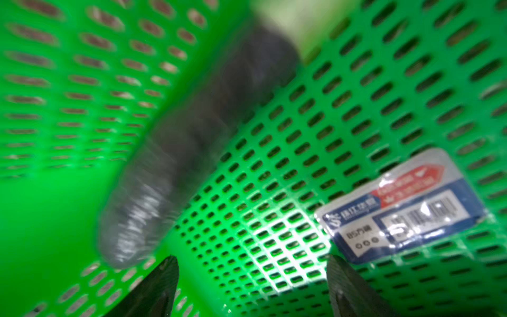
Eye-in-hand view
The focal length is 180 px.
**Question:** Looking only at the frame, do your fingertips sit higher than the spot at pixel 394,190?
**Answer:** Nope.

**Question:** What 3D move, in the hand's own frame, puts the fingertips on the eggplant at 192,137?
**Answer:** Left by 2.4 centimeters, up by 6.4 centimeters, forward by 0.6 centimeters.

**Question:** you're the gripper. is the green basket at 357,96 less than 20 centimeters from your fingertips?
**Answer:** Yep.

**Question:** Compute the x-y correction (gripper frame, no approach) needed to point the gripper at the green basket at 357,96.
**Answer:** Right by 4.1 centimeters, up by 7.8 centimeters.

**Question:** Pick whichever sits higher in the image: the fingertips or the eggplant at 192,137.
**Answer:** The eggplant at 192,137.

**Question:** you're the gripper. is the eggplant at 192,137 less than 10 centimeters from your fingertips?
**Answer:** Yep.

